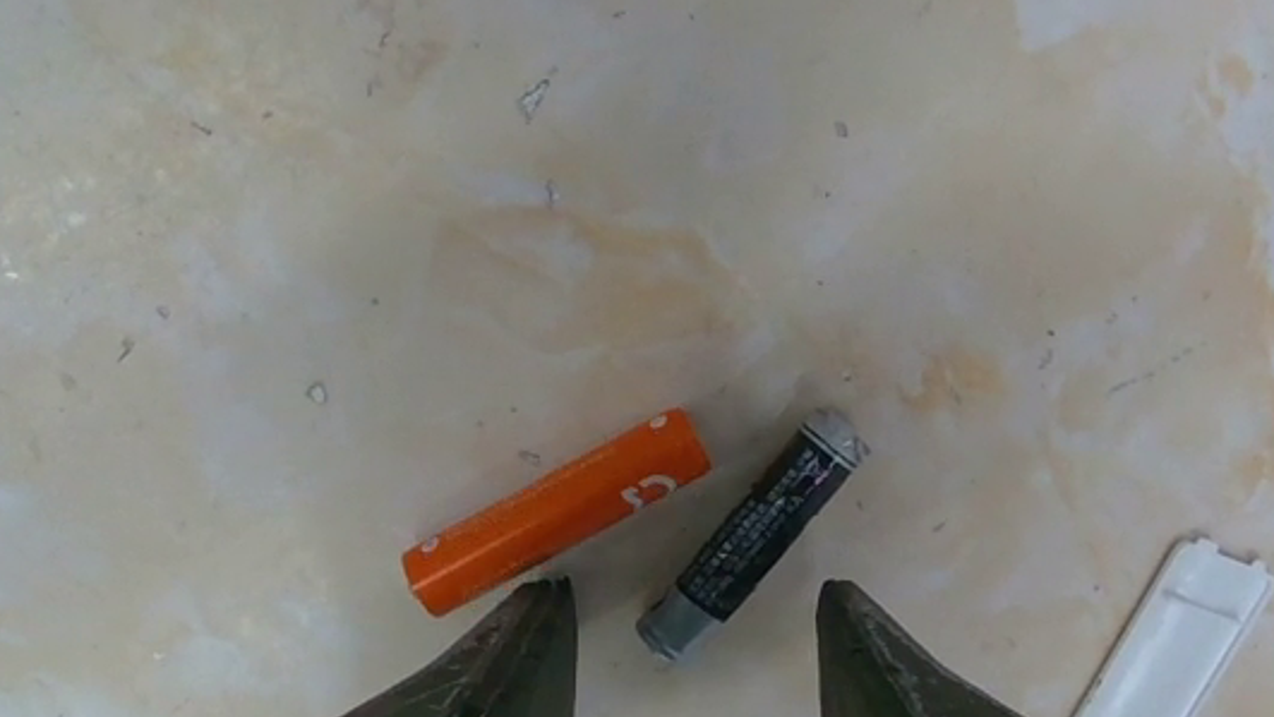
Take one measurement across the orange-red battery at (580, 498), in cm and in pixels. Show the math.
Physical size ≈ 4.4 cm
Edge pixels: (411, 589), (697, 436)
Size in pixels = √((697 − 411)² + (589 − 436)²) = 324 px
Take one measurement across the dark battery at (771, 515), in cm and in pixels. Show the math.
Physical size ≈ 4.3 cm
Edge pixels: (658, 651), (848, 423)
Size in pixels = √((848 − 658)² + (651 − 423)²) = 297 px
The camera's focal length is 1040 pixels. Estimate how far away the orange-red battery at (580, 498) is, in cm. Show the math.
Depth = focal length × physical size ÷ size in pixels = 1040 × 4.4 ÷ 324 = 14.1 cm
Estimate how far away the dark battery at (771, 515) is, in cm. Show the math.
Depth = focal length × physical size ÷ size in pixels = 1040 × 4.3 ÷ 297 = 15.1 cm
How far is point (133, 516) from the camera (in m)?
0.133
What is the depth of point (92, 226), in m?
0.120
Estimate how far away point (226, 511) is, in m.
0.136
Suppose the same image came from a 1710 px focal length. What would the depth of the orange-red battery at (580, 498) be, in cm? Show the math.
Depth = focal length × physical size ÷ size in pixels = 1710 × 4.4 ÷ 324 = 23.2 cm
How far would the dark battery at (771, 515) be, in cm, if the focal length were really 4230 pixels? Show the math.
Depth = focal length × physical size ÷ size in pixels = 4230 × 4.3 ÷ 297 = 61.2 cm
